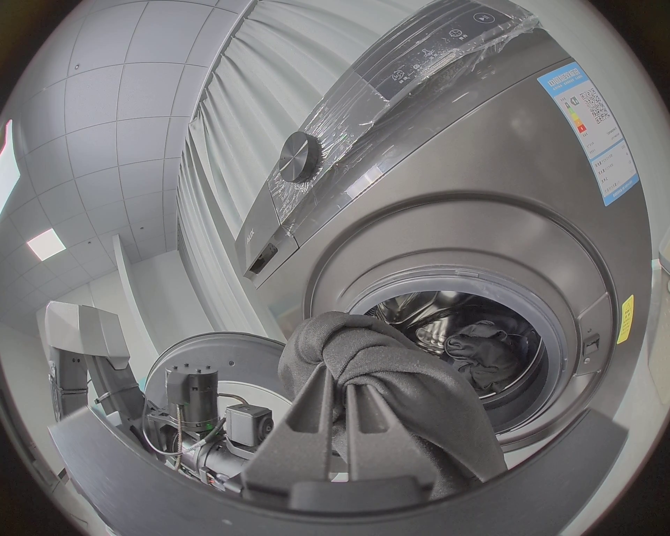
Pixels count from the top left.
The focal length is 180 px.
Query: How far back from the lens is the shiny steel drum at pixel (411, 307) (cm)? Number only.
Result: 51.0
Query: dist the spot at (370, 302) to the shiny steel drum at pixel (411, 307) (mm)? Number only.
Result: 358
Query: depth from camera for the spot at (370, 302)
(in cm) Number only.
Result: 21.4
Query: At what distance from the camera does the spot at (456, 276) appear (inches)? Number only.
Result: 5.8
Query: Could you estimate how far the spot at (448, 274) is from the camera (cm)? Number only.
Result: 15.2
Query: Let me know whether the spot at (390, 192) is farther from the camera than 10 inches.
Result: No
